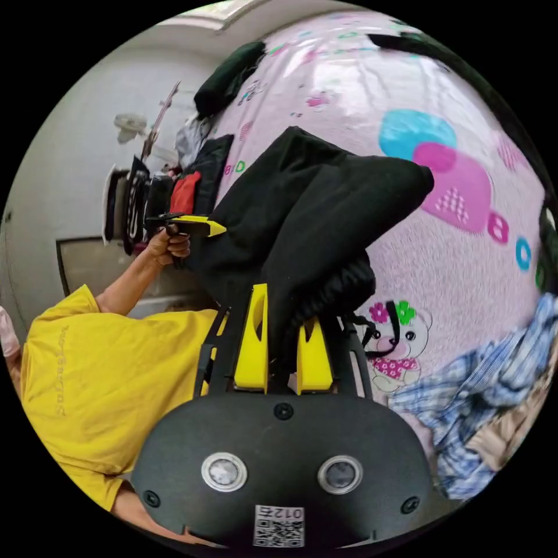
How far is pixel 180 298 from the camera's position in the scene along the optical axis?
2181 millimetres

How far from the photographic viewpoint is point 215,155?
47.2cm

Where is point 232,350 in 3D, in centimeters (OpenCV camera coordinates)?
(-2.2, 3.0, 7.0)

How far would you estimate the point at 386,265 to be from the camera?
201 mm

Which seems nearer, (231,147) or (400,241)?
(400,241)

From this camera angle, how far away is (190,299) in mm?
2240

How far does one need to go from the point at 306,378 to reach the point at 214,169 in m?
0.677

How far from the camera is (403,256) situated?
0.183 metres

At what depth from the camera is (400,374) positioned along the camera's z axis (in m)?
0.181

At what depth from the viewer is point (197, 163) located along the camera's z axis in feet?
1.848

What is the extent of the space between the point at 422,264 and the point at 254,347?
229 millimetres

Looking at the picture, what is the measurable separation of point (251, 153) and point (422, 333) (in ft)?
1.837

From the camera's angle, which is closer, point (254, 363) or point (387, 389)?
point (254, 363)

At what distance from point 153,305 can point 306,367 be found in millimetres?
2524

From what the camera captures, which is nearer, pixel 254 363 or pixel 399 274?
pixel 254 363

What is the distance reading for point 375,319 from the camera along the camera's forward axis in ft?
0.706

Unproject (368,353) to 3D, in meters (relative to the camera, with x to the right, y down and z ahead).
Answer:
(0.139, 0.107, 0.220)

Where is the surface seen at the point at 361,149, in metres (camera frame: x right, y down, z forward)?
(0.134, -0.223, 0.193)

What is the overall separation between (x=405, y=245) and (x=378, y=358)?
170 millimetres

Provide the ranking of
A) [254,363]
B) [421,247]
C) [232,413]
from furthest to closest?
[421,247], [254,363], [232,413]

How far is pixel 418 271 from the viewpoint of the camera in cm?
17.0

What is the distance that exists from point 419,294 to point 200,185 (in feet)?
2.326

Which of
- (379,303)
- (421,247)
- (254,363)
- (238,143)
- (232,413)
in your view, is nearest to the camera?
(232,413)
